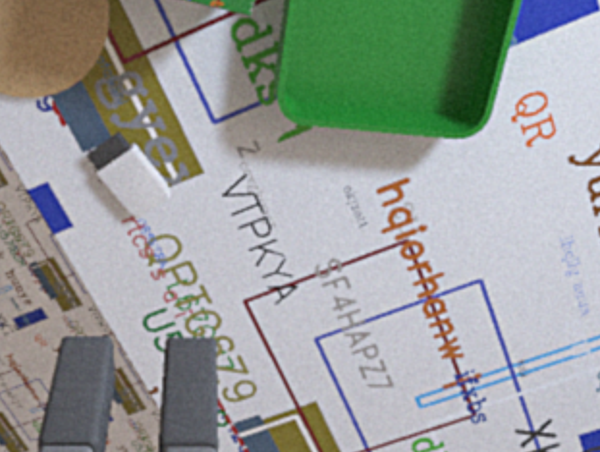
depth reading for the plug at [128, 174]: 49.7 cm
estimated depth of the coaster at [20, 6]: 45.4 cm
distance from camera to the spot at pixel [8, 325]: 157.8 cm
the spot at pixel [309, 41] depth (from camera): 47.7 cm
